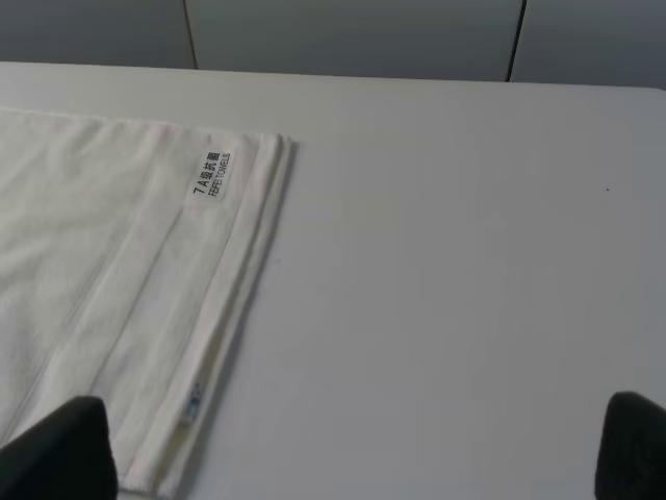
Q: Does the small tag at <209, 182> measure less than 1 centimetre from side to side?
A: no
